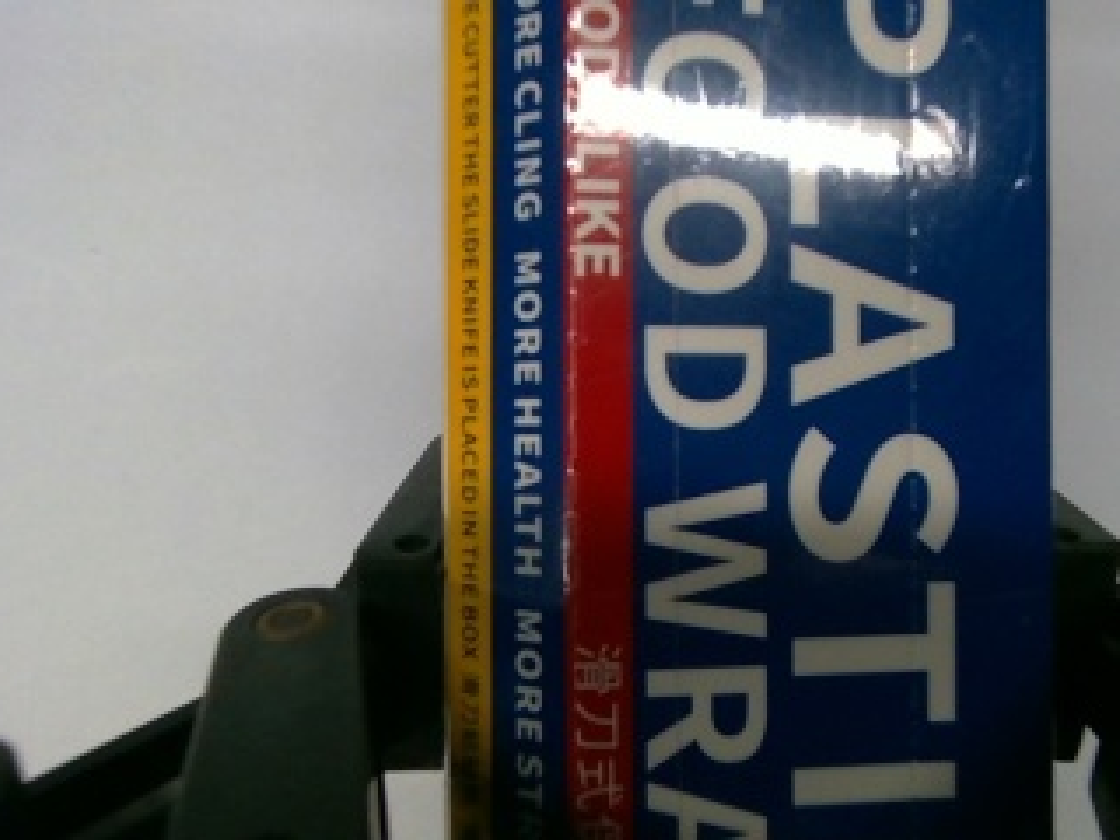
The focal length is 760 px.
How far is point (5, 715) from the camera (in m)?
0.154
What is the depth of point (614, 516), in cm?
5.7
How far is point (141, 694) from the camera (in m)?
0.153
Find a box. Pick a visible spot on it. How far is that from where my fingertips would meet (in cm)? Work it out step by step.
Where the fingertips would meet: at (699, 464), depth ≈ 11.2 cm
Box: at (775, 421), depth ≈ 5.7 cm
Forward = object depth - fingertip depth = 5.7 - 11.2 = -5.5 cm
Right of the fingertips ≈ 0.1 cm
Down from the fingertips ≈ -0.6 cm
Distance = √(forward² + right² + down²) = √((-5.5)² + 0.1² + (-0.6)²) = 5.5 cm
